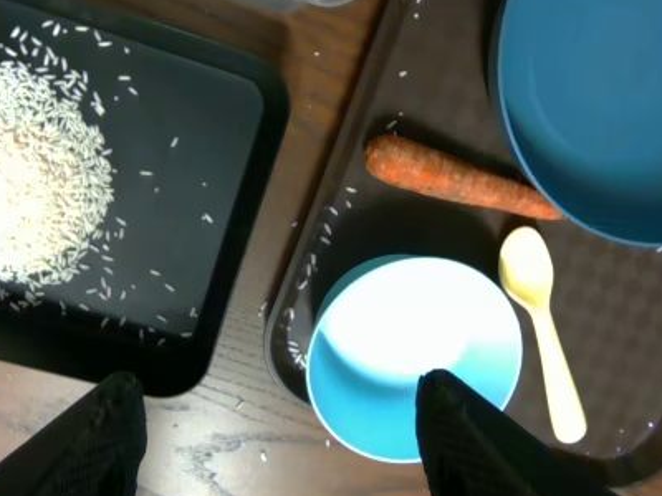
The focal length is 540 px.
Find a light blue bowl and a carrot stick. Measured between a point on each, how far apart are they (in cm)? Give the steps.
Light blue bowl: pixel (416, 314), depth ≈ 32.4 cm
Carrot stick: pixel (409, 166), depth ≈ 29.0 cm
Difference in the image plane ≈ 8.8 cm
Depth difference = 32.4 - 29.0 = 3.4 cm
Distance = sqrt(difference in the image plane^2 + depth difference^2) = sqrt(8.8^2 + 3.4^2) = 9.4 cm
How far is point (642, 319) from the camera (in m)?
0.349
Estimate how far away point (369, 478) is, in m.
0.357
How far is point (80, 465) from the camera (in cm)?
7.1
